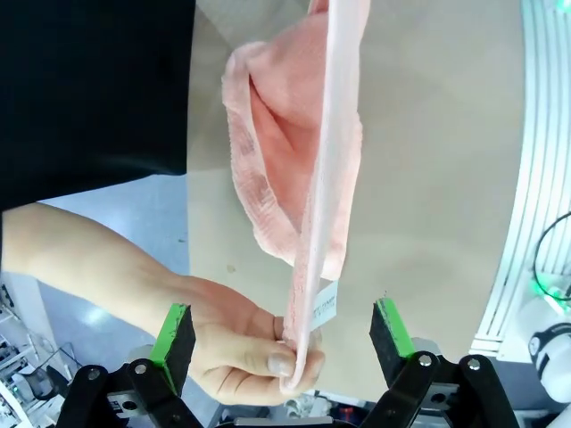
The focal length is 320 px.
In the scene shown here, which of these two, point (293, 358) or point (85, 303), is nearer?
point (293, 358)

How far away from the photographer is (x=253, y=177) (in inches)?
21.01

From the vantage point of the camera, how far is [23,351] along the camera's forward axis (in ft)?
10.069

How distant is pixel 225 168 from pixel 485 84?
1.575ft

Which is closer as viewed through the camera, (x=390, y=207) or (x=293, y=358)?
(x=293, y=358)

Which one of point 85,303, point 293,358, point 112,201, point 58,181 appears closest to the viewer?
point 293,358

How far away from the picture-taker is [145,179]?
1.765m

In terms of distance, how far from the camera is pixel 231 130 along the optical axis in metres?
0.544

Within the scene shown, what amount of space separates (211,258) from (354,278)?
29.0cm

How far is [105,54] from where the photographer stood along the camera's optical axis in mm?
374

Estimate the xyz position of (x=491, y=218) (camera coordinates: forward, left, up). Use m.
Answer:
(0.458, -0.339, 0.002)

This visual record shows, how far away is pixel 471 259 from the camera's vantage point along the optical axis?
0.484 meters

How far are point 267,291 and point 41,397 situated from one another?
2.836 meters

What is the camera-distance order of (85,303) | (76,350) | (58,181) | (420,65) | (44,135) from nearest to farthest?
(44,135), (58,181), (420,65), (85,303), (76,350)

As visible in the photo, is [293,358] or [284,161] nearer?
[293,358]

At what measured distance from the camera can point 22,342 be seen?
3.108 meters

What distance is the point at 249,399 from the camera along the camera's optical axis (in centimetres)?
19.9

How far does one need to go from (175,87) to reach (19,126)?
1.032ft

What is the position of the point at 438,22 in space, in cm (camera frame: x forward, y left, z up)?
(40.8, -24.5, 31.3)

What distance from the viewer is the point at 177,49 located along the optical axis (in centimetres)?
52.5

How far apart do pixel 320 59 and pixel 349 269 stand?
353mm

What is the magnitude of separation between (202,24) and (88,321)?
2689 mm

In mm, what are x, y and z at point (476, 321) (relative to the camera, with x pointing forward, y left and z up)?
(503, -353, -188)
